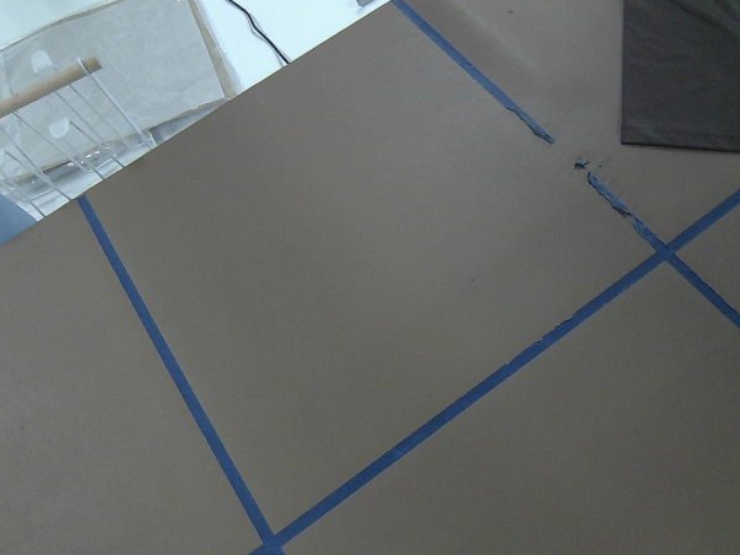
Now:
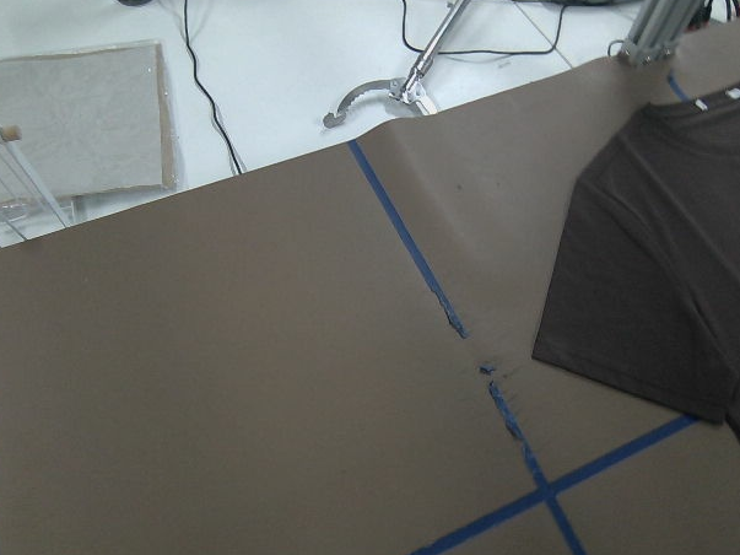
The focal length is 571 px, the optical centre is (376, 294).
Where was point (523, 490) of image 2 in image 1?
[643, 255]
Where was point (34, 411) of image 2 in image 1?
[189, 295]
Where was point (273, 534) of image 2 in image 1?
[426, 342]
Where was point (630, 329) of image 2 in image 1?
[711, 95]
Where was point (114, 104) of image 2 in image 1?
[158, 39]
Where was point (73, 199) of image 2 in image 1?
[150, 131]
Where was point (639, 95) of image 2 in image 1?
out of view
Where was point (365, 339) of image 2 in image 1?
[459, 167]
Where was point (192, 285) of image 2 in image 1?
[288, 161]
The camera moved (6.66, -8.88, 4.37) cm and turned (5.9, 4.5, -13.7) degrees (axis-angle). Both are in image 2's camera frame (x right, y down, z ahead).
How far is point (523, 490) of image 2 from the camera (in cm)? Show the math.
Match in image 1: (643, 255)
Lens distortion: small
Without the rotation = (643, 255) rotated by (-5.9, -4.5, 13.7) degrees = (586, 371)
Shift in y = 371 - 490 = -119 px
Pixels from centre = 371 - 294 = 77 px
Depth = (focal length * move down - pixels from centre * move ahead) / shift = (571 * (-8.88) - 77 * 4.37) / (-119) = (-5070.48 - 336.49) / (-119) = -5406.97 / (-119) = 45.4 cm
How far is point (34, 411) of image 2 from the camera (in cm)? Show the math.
Match in image 1: (189, 295)
Lens distortion: small
Without the rotation = (189, 295) rotated by (-5.9, -4.5, 13.7) degrees = (136, 303)
Shift in y = 303 - 411 = -108 px
Pixels from centre = 303 - 294 = 9 px
Depth = (focal length * move down - pixels from centre * move ahead) / shift = (571 * (-8.88) - 9 * 4.37) / (-108) = (-5070.48 - 39.33) / (-108) = -5109.81 / (-108) = 47.3 cm
